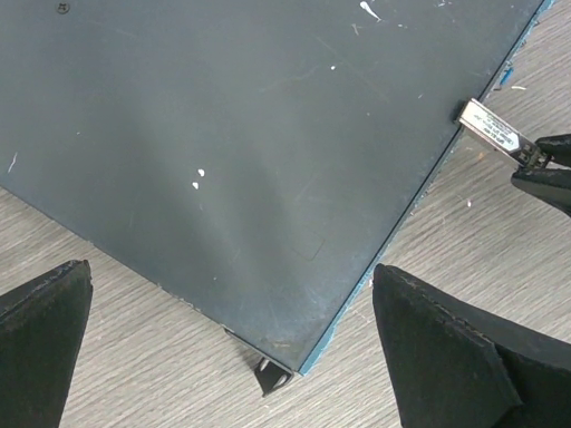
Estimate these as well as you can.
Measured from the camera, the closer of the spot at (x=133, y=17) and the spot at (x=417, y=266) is the spot at (x=133, y=17).
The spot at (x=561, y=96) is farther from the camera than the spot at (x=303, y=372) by 7.5cm.
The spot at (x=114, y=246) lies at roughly 21.0cm from the camera.
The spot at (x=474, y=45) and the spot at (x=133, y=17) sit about 16.5cm from each other.
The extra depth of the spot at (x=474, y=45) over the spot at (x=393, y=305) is 11.4cm.
